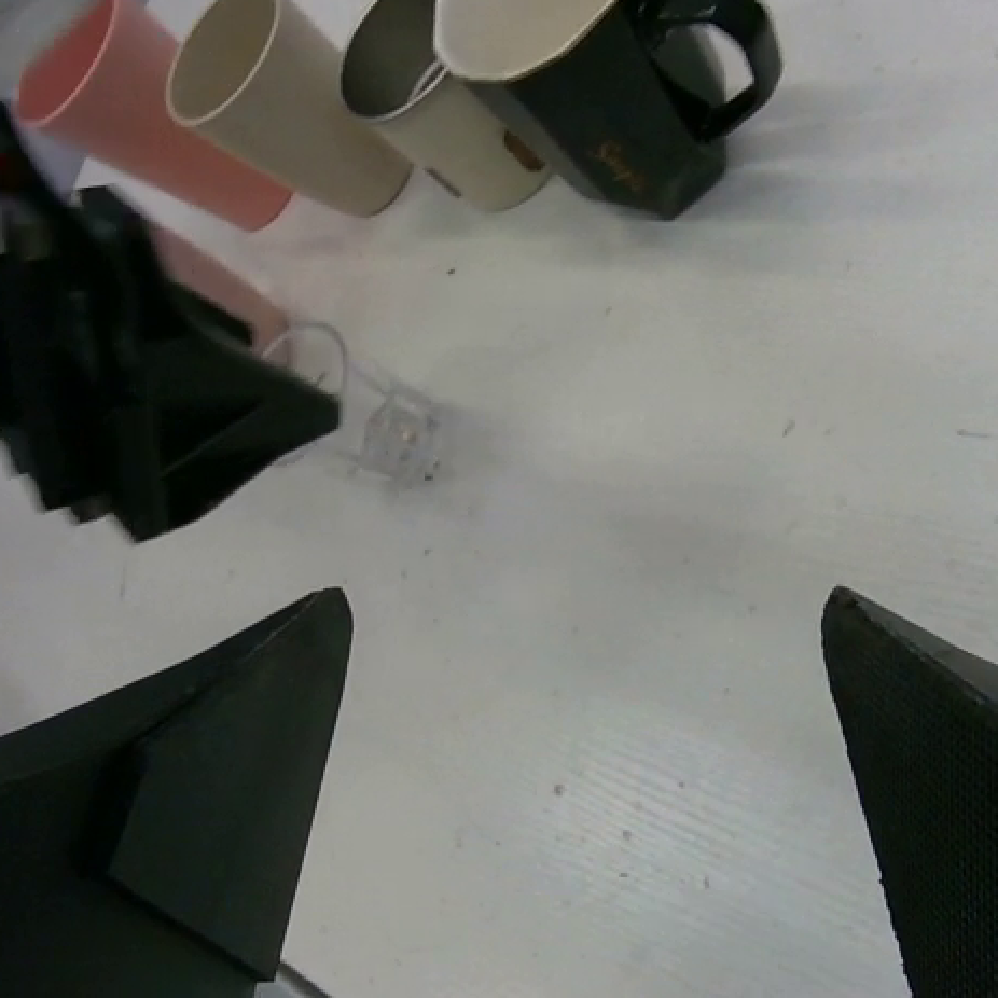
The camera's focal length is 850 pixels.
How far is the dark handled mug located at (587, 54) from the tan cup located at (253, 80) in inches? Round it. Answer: roughly 7in
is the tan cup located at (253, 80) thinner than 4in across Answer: yes
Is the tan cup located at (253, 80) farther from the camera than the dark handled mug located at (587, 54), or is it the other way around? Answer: The tan cup is the more distant one.
